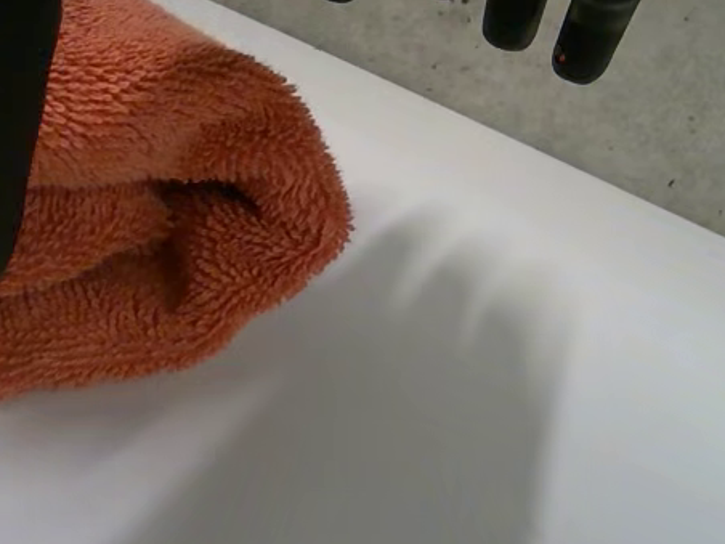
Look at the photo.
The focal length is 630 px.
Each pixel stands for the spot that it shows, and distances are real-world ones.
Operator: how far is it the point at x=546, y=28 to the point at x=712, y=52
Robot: It's about 10.6 centimetres.
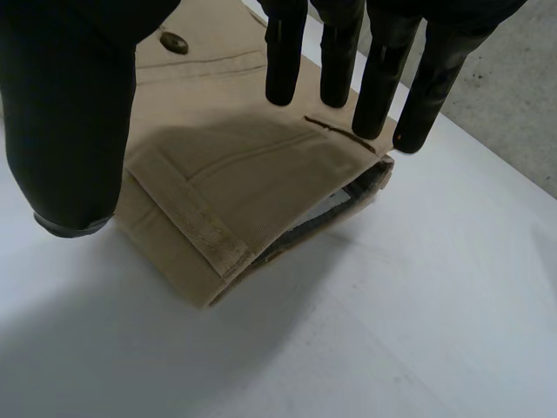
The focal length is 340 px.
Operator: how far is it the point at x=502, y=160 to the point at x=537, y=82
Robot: It's about 12.4 centimetres.
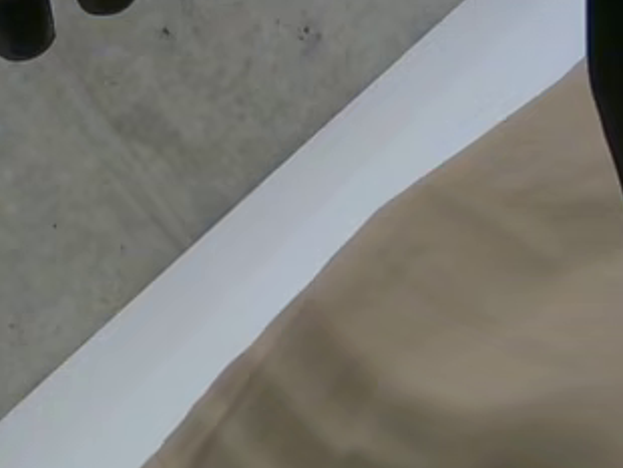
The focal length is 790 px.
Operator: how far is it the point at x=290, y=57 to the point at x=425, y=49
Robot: It's about 12.5 centimetres.
